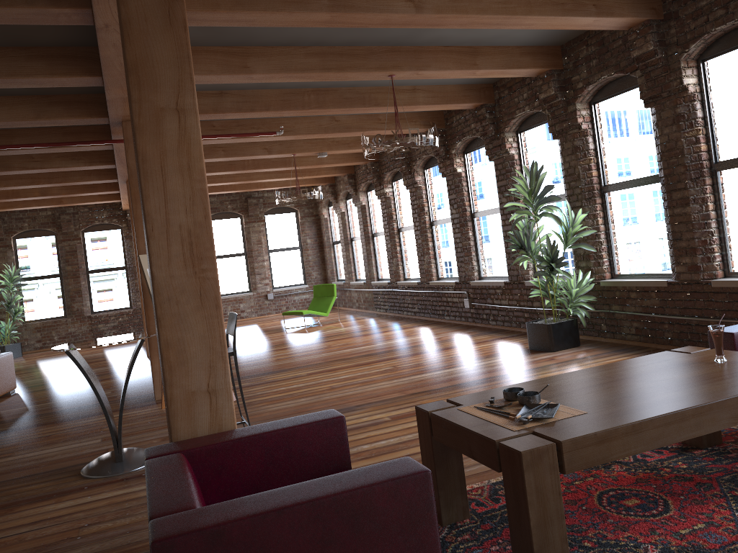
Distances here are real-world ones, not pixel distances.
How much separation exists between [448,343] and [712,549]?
604 centimetres

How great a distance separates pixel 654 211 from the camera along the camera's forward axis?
21.4ft

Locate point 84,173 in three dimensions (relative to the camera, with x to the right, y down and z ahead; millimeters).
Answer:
(-4843, -1247, 10874)

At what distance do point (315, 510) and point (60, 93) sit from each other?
20.4 ft

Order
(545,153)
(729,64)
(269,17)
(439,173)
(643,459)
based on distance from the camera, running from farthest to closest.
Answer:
(439,173), (545,153), (729,64), (269,17), (643,459)

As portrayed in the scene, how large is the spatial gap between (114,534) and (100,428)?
284 centimetres

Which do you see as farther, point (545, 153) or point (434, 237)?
point (434, 237)

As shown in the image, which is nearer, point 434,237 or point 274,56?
point 274,56

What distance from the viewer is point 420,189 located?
11.3 metres

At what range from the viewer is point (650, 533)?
262 centimetres

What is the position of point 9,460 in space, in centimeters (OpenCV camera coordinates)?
(-291, 173, 518)

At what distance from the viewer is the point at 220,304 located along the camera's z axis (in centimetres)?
293

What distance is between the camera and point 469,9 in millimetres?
5172

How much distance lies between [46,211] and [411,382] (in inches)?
473

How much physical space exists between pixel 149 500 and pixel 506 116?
7.29 metres

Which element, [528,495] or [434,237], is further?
[434,237]

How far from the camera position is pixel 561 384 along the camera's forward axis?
10.3 feet

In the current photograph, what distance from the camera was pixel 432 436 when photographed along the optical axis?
9.62ft

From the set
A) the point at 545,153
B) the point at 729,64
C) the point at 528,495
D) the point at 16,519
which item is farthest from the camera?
the point at 545,153

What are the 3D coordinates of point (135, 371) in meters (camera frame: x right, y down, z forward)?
(-3.45, 1.85, 9.43)

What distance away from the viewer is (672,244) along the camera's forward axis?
6.16 metres

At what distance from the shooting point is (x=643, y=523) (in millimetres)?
2724

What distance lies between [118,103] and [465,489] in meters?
5.09
